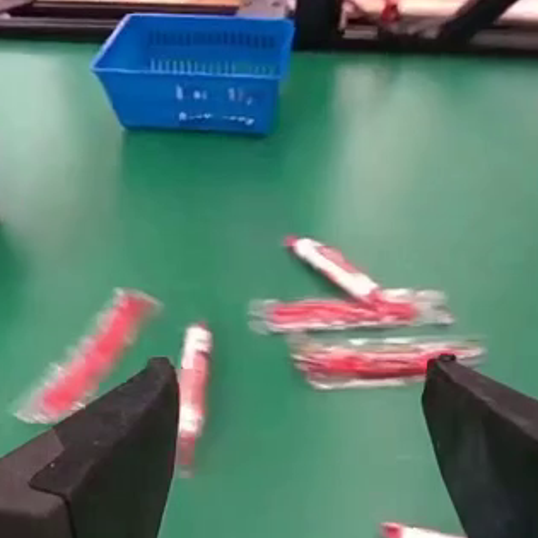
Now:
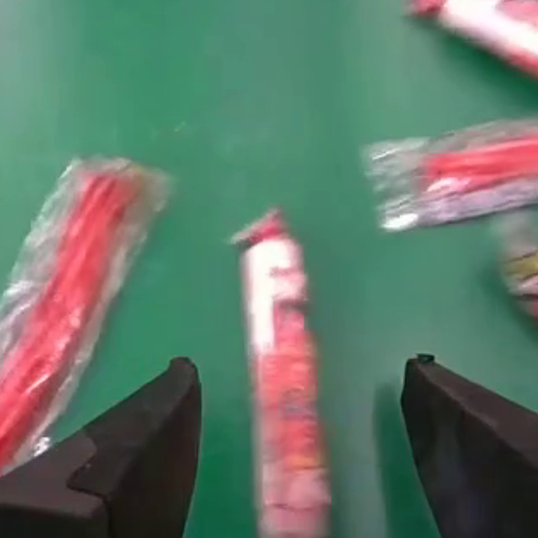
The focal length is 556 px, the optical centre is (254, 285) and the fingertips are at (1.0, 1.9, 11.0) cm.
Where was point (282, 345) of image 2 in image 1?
[195, 366]
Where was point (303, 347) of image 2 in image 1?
[203, 369]
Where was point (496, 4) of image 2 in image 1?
[314, 248]
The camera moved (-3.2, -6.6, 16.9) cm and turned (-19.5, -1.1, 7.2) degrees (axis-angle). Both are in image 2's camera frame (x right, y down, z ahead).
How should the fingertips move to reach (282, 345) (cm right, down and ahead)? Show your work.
In image 1: (195, 366)
Lens distortion: small
Corrected for the turn = (195, 366) rotated by (19.5, 1.1, -7.2) degrees = (204, 182)
Shift in y = 182 - 345 = -163 px
Pixels from centre = 182 - 285 = -103 px
Depth = (focal length * move down - pixels from centre * move ahead) / shift = (556 * (-6.6) - (-103) * 16.9) / (-163) = (-3669.6 - (-1740.7)) / (-163) = -1928.9 / (-163) = 11.8 cm
Right of the camera = (x - centre x) * depth / focal length = (282 - 254) * 11.8 / 556 = 0.6 cm
Down from the camera = (y - centre y) * depth / focal length = (345 - 285) * 11.8 / 556 = 1.3 cm
Offset = (right, down, depth) - fingertips = (0.6, 1.3, 11.8) - (1.0, 1.9, 11.0) = (-0.4, -0.6, 0.8) cm
Between the fingers? maybe
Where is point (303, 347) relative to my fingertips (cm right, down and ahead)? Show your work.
In image 1: (203, 369)
Lens distortion: small
Corrected for the turn = (203, 369) rotated by (19.5, 1.1, -7.2) degrees = (213, 184)
Shift in y = 184 - 347 = -163 px
Pixels from centre = 184 - 285 = -101 px
Depth = (focal length * move down - pixels from centre * move ahead) / shift = (556 * (-6.6) - (-101) * 16.9) / (-163) = (-3669.6 - (-1706.9)) / (-163) = -1962.7 / (-163) = 12.0 cm
Right of the camera = (x - centre x) * depth / focal length = (303 - 254) * 12.0 / 556 = 1.1 cm
Down from the camera = (y - centre y) * depth / focal length = (347 - 285) * 12.0 / 556 = 1.3 cm
Offset = (right, down, depth) - fingertips = (1.1, 1.3, 12.0) - (1.0, 1.9, 11.0) = (0.1, -0.6, 1.0) cm
Between the fingers? maybe
